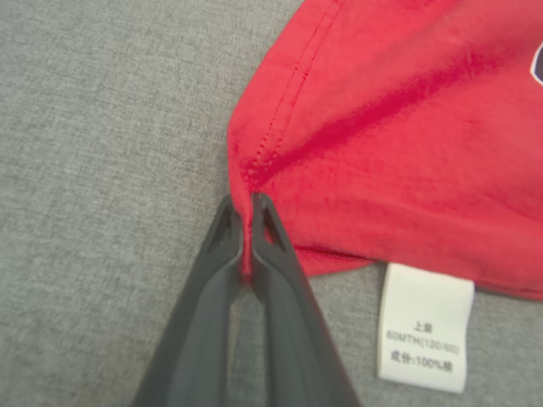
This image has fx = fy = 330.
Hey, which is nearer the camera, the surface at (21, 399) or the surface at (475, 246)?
The surface at (21, 399).
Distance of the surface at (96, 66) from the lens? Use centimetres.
11.0 cm.
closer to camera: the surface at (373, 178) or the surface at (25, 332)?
The surface at (25, 332).
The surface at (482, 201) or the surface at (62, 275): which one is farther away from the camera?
The surface at (482, 201).
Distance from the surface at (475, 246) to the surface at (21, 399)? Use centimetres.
13.6 cm.
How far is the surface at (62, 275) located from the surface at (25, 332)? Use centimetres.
1.5 cm.
